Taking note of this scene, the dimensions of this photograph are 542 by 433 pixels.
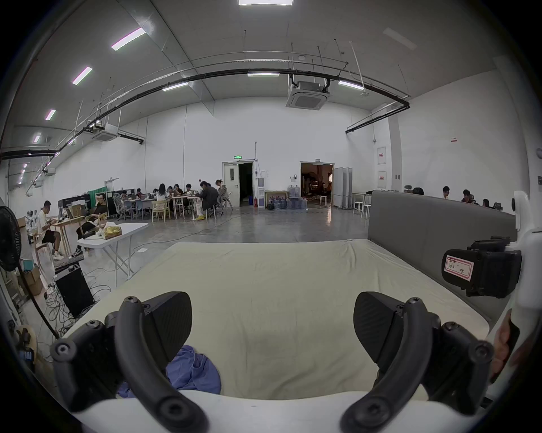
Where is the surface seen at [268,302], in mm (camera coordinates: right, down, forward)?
(-13, 405, 691)

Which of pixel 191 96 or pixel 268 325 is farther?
pixel 191 96

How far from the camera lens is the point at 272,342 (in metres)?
0.463

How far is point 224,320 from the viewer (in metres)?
0.567

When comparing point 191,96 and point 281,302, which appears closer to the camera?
point 281,302

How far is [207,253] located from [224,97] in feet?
25.050

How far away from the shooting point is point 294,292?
30.02 inches

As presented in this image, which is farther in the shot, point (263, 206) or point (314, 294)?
point (263, 206)

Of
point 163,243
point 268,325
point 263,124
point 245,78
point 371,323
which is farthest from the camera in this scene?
point 263,124

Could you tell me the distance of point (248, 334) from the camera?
1.639ft

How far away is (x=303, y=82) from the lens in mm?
2926

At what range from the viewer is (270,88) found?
5393 mm

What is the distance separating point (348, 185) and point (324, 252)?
599.6 cm

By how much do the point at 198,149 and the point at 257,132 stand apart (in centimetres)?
275.7

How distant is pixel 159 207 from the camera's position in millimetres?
4452

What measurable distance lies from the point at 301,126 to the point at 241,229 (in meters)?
5.575

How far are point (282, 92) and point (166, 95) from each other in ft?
16.876

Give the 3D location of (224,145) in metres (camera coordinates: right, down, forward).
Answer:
(-2.087, -3.212, 6.536)

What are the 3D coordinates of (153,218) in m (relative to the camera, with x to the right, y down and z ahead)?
(-4.360, 0.046, 4.941)

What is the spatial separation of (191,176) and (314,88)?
6.144 metres

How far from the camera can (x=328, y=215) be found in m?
5.352

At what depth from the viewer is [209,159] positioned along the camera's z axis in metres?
6.609

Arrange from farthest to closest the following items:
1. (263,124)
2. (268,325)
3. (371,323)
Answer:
1. (263,124)
2. (268,325)
3. (371,323)
